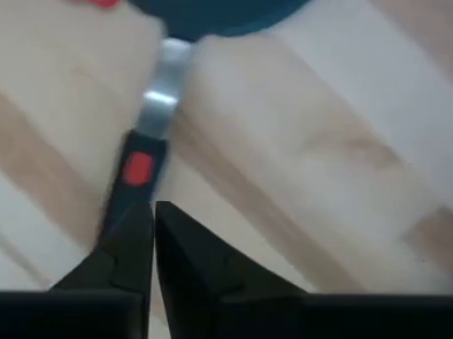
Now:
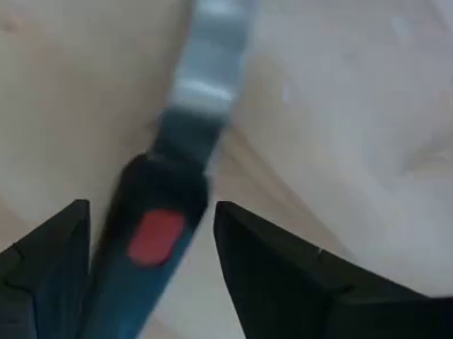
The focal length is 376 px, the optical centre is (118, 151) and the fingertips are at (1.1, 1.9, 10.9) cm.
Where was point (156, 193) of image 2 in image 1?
[138, 145]
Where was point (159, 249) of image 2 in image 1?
[140, 174]
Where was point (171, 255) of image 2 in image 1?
[148, 179]
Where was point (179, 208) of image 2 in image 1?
[149, 153]
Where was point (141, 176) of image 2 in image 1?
[131, 137]
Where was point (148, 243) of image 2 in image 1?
[135, 173]
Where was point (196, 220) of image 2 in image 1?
[160, 160]
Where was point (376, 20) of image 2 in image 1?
[267, 65]
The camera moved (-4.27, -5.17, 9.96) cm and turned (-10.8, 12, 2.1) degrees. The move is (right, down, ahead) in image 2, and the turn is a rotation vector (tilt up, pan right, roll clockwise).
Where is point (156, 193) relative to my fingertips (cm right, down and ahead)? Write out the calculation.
Match in image 1: (138, 145)
Lens distortion: small
Without the rotation = (138, 145) rotated by (10.8, -12, -2.1) degrees = (57, 73)
Parallax in y = 73 - 193 = -120 px
Pixels from centre = 73 - 151 = -78 px
Depth = (focal length × move down - pixels from centre × move ahead) / parallax = (376 × (-5.17) - (-78) × 9.96) / (-120) = (-1943.92 - (-776.88)) / (-120) = -1167.04 / (-120) = 9.7 cm
Right of the camera = (x - centre x) × depth / focal length = (156 - 118) × 9.7 / 376 = 1.0 cm
Down from the camera = (y - centre y) × depth / focal length = (193 - 151) × 9.7 / 376 = 1.1 cm
From the fingertips = (right, down, depth) - fingertips = (1.0, 1.1, 9.7) - (1.1, 1.9, 10.9) = (-0.1, -0.8, -1.2) cm
Between the fingers? maybe
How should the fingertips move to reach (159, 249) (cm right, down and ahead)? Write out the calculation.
Match in image 1: (140, 174)
Lens distortion: small
Without the rotation = (140, 174) rotated by (10.8, -12, -2.1) degrees = (60, 103)
Parallax in y = 103 - 249 = -146 px
Pixels from centre = 103 - 151 = -48 px
Depth = (focal length × move down - pixels from centre × move ahead) / parallax = (376 × (-5.17) - (-48) × 9.96) / (-146) = (-1943.92 - (-478.08)) / (-146) = -1465.84 / (-146) = 10.0 cm
Right of the camera = (x - centre x) × depth / focal length = (159 - 118) × 10.0 / 376 = 1.1 cm
Down from the camera = (y - centre y) × depth / focal length = (249 - 151) × 10.0 / 376 = 2.6 cm
From the fingertips = (right, down, depth) - fingertips = (1.1, 2.6, 10.0) - (1.1, 1.9, 10.9) = (0.0, 0.7, -0.9) cm
Between the fingers? yes
